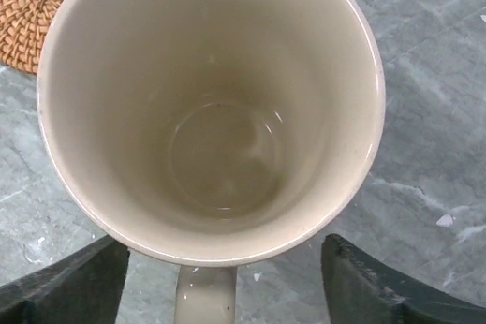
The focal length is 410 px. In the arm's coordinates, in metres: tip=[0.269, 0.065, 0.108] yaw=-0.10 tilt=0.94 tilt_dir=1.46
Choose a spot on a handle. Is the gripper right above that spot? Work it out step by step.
Handle: pixel (206, 284)
Where the gripper would land: (223, 243)
Error right in the picture: about -0.004 m
Error up in the picture: about -0.010 m
Picture right, in the arm's axes = (cos(yaw), sin(yaw)) = (cos(-0.10), sin(-0.10)) = (0.995, -0.100)
Picture up, in the arm's axes = (-sin(yaw), cos(yaw)) = (0.100, 0.995)
Move = error right * picture right + error up * picture up = -0.004 * (0.995, -0.100) + (-0.010) * (0.100, 0.995) = (-0.005, -0.010) m
Target = tip + move = (0.269, 0.065) + (-0.005, -0.010) = (0.264, 0.055) m
Distance to move = sqrt((-0.005)^2 + (-0.010)^2) = 0.011 m
Lined up (within 0.02 m)? 0.011 < 0.02, so yes
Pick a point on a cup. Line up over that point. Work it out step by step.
Cup: pixel (211, 78)
Where the gripper would land: (223, 243)
Error right in the picture: about -0.008 m
Error up in the picture: about 0.079 m
Picture right, in the arm's axes = (cos(yaw), sin(yaw)) = (cos(-0.10), sin(-0.10)) = (0.995, -0.100)
Picture up, in the arm's axes = (-sin(yaw), cos(yaw)) = (0.100, 0.995)
Move = error right * picture right + error up * picture up = -0.008 * (0.995, -0.100) + 0.079 * (0.100, 0.995) = (0.000, 0.079) m
Target = tip + move = (0.269, 0.065) + (0.000, 0.079) = (0.269, 0.144) m
Distance to move = sqrt(0.000^2 + 0.079^2) = 0.079 m
Lined up already (within 0.02 m)? 0.079 >= 0.02, so no
